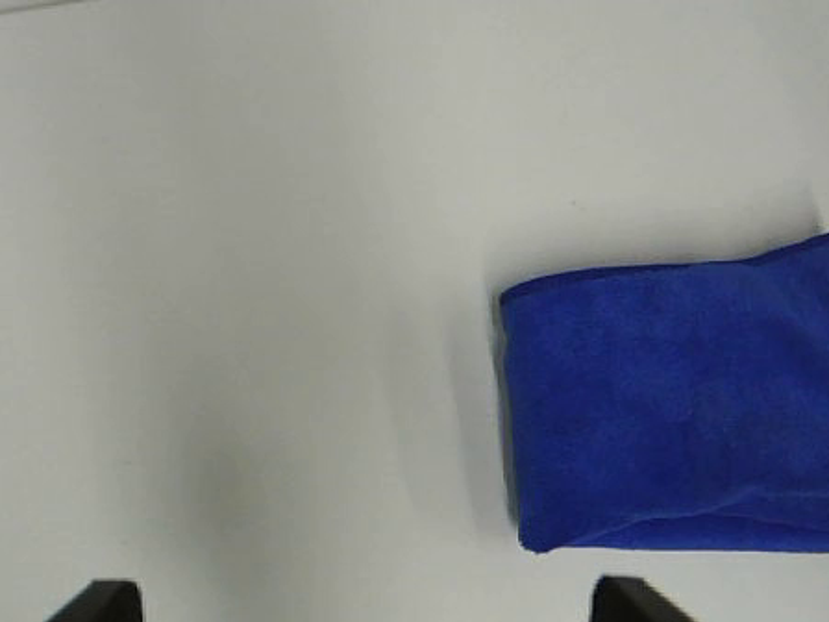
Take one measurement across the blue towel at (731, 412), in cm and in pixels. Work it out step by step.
Actual size ≈ 12.6 cm
Edges: (717, 262), (744, 548)
Apparent size = sqrt((744 - 717)^2 + (548 - 262)^2) = 287 px
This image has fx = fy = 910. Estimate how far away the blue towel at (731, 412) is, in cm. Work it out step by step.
Depth = focal length * actual size / apparent size = 910 * 12.6 / 287 = 40.0 cm
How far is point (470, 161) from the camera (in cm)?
40.9
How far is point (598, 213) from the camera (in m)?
0.414
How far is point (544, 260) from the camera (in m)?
0.409
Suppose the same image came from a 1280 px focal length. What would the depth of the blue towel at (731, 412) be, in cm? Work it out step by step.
Depth = focal length * actual size / apparent size = 1280 * 12.6 / 287 = 56.2 cm
